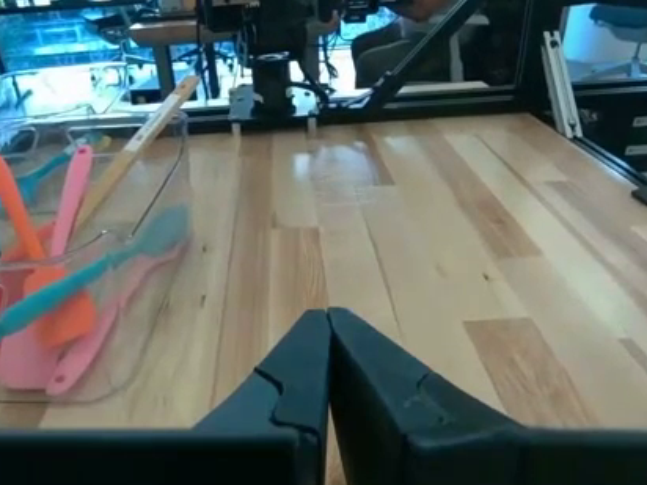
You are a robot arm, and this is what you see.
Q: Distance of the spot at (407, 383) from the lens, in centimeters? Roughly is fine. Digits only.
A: 7
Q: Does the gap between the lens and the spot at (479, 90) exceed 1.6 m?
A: No
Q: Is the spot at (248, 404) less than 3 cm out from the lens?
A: No
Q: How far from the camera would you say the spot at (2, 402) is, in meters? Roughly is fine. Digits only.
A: 0.29
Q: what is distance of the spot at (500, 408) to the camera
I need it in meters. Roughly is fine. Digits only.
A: 0.29
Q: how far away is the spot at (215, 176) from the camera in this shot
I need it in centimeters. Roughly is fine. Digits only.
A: 58
